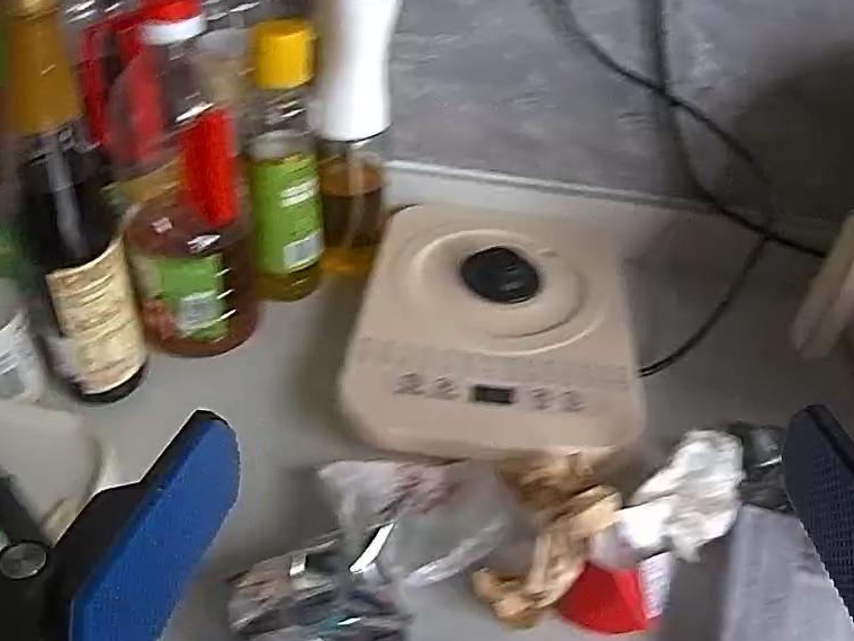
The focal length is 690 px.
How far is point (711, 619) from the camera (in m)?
0.292
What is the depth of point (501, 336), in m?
0.418
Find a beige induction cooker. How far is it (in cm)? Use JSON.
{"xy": [492, 343], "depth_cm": 41.0}
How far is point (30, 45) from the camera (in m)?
0.251
